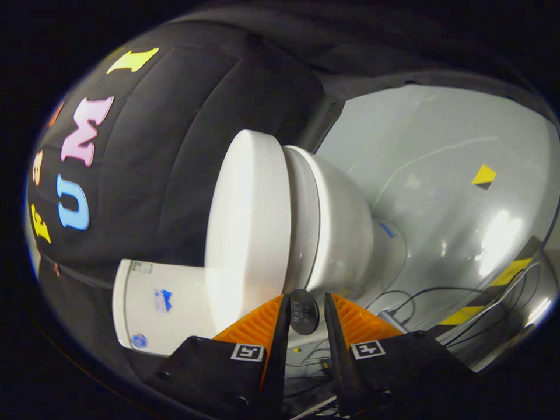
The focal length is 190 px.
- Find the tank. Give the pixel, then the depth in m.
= (x=161, y=306), 0.349 meters
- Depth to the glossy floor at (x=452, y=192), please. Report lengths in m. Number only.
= 0.316
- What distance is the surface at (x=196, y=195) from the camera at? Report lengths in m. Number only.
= 0.828
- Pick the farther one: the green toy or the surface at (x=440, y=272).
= not visible
